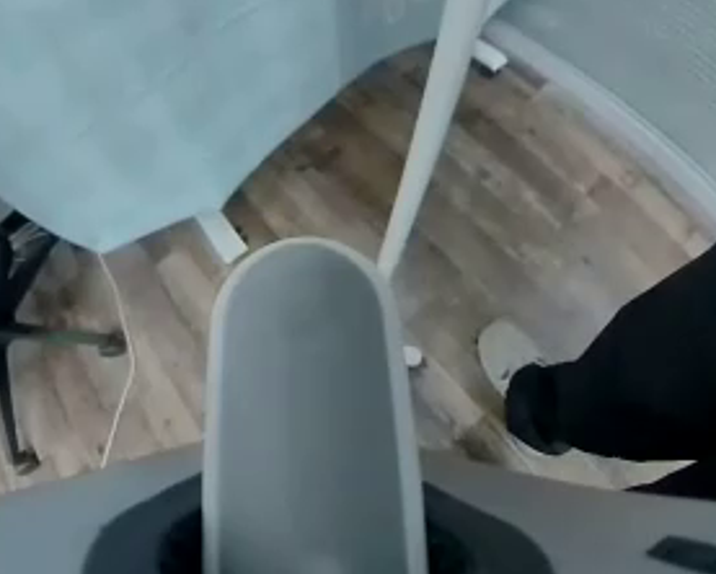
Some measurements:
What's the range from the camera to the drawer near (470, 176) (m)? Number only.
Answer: no drawer in this image
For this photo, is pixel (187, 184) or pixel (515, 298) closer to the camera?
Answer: pixel (187, 184)
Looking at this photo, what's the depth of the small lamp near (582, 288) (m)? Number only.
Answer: not in view
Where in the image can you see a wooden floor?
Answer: (360, 164)
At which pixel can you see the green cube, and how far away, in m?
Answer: not in view
